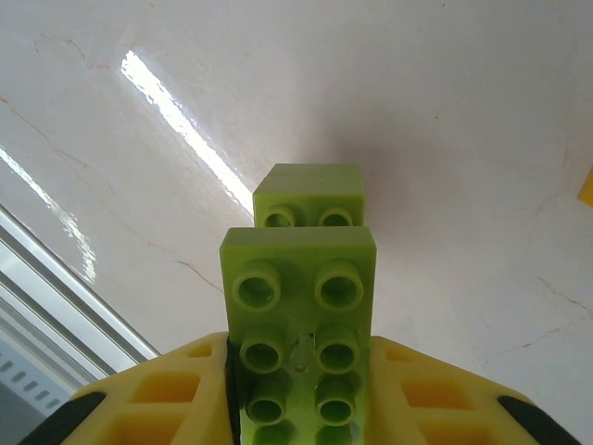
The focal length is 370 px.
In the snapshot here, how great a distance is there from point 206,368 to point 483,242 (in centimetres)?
15.6

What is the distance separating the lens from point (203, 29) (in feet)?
0.52

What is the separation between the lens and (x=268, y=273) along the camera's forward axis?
0.239 feet

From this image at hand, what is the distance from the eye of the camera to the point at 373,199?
0.587 feet

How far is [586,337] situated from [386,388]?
19.4cm

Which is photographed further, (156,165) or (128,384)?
(156,165)

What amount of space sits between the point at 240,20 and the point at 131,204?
4.33 inches

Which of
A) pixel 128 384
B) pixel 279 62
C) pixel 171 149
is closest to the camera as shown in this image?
pixel 128 384

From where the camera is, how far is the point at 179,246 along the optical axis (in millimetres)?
205

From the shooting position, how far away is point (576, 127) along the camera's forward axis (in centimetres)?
15.4

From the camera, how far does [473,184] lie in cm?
16.9

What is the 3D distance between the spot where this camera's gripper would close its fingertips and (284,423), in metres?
0.02

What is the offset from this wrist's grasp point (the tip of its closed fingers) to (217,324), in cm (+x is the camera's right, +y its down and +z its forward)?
(-4.9, 2.9, 13.1)

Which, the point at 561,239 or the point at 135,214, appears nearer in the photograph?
the point at 561,239

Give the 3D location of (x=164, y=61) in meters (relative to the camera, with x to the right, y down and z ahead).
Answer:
(-0.059, -0.073, 0.165)

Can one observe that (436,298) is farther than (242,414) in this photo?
Yes

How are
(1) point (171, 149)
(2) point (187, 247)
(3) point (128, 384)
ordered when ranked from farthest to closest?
(2) point (187, 247) → (1) point (171, 149) → (3) point (128, 384)

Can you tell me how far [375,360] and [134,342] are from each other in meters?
0.21

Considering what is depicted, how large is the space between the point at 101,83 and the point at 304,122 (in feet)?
0.33

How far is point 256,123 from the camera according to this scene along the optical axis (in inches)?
6.74

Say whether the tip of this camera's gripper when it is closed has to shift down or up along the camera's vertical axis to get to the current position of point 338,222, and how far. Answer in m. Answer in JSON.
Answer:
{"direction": "up", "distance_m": 0.034}

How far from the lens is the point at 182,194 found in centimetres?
19.1

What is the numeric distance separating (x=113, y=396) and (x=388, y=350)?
0.06m

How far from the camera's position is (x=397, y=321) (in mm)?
206

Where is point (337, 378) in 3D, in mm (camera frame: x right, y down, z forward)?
(10, 36, 83)

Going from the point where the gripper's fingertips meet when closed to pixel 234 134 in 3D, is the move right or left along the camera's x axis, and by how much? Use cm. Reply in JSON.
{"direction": "left", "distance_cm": 3.0}

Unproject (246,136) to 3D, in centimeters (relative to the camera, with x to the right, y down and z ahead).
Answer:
(-2.3, -4.1, 17.4)
